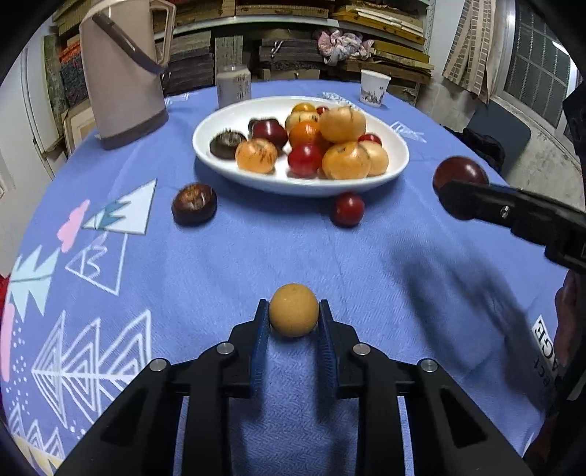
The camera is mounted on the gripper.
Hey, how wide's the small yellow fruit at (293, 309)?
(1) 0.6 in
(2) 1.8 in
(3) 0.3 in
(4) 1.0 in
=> (4)
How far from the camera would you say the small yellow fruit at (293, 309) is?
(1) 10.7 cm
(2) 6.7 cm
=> (1)
